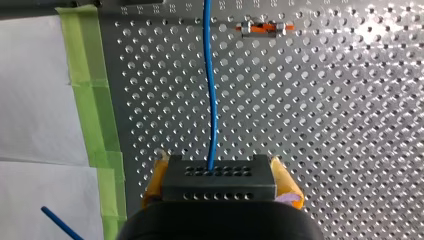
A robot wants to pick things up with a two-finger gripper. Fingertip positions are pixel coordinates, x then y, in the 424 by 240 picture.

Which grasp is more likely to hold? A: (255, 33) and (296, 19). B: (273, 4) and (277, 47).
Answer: B

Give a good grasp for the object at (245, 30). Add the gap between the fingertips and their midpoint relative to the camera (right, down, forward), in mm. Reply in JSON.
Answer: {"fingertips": [[263, 47], [265, 7]], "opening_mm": 29, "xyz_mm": [39, -76, 229]}

